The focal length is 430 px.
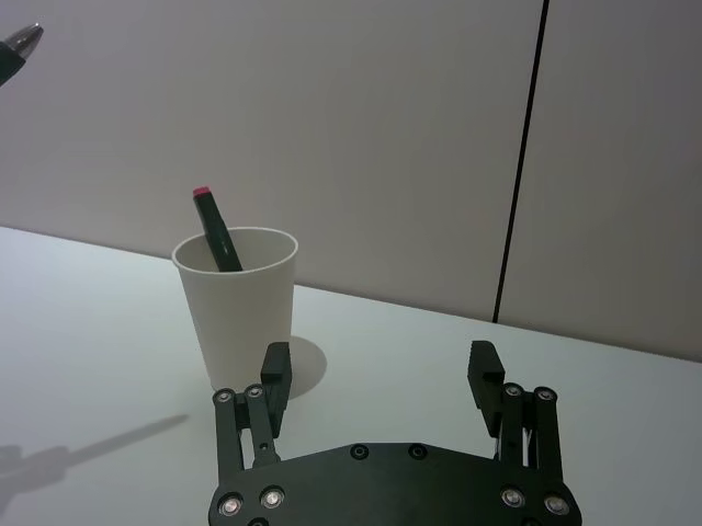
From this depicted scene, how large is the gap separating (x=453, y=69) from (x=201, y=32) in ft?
0.86

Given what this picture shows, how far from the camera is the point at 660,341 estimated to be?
393mm

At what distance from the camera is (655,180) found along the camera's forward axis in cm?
34.5

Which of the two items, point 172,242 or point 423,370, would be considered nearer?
point 423,370

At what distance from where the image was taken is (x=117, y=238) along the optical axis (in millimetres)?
603

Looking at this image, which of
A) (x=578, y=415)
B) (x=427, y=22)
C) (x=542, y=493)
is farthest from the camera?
(x=427, y=22)

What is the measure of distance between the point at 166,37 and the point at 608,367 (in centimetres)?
54.5

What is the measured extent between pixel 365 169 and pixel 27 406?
345 millimetres

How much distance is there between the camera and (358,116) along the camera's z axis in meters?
0.41

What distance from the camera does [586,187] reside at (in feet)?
1.20

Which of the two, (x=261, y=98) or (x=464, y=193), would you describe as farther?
(x=261, y=98)

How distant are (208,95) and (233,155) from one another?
6.6 cm

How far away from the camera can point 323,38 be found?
1.302 ft

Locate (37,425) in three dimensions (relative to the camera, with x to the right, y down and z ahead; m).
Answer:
(-0.223, 0.115, 0.301)

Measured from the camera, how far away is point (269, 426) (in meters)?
0.14

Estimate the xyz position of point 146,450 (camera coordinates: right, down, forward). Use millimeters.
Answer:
(-137, 125, 283)

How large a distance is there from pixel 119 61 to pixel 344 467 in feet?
1.77

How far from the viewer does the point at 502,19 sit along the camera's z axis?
0.34 m

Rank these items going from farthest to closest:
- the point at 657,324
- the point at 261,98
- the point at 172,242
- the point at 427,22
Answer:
the point at 172,242 → the point at 261,98 → the point at 657,324 → the point at 427,22

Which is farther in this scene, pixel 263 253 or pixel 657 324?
pixel 657 324

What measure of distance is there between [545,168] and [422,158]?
0.356 feet

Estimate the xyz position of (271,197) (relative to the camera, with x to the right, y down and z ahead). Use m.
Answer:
(-0.092, -0.073, 0.486)

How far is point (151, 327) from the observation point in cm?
42.4
